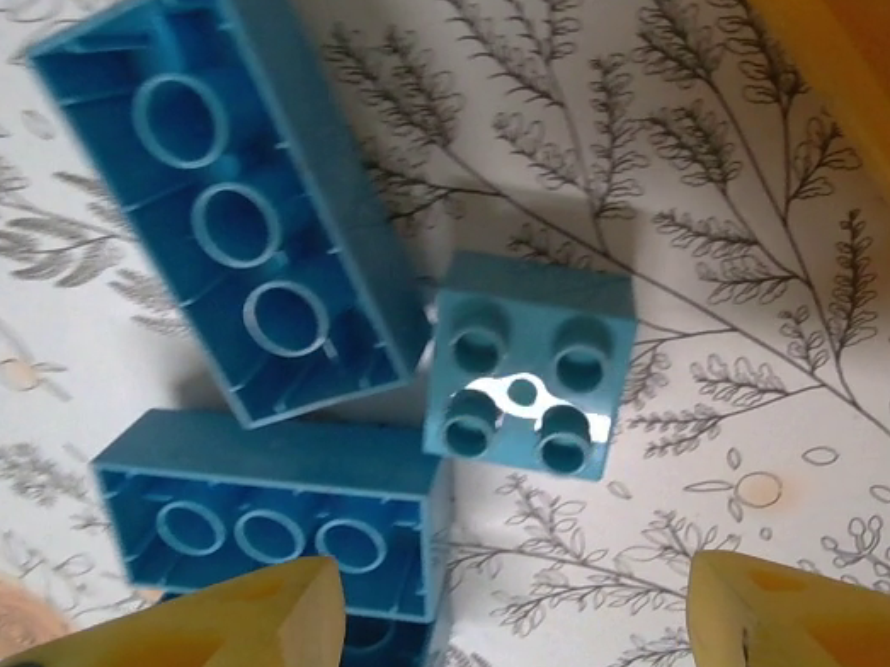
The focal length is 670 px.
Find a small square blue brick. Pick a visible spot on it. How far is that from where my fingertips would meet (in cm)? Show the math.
Where the fingertips would meet: pixel (515, 584), depth: about 9.3 cm
Small square blue brick: pixel (528, 366), depth: about 10.5 cm
Ahead = object depth - fingertip depth = 10.5 - 9.3 = 1.2 cm
Right of the fingertips: about 0.2 cm
Down from the fingertips: about -3.0 cm
Total distance = sqrt(ahead^2 + right^2 + down^2) = sqrt(1.2^2 + 0.2^2 + (-3.0)^2) = 3.2 cm
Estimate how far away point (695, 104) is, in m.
0.104
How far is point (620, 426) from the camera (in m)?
0.132
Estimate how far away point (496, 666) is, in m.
0.167
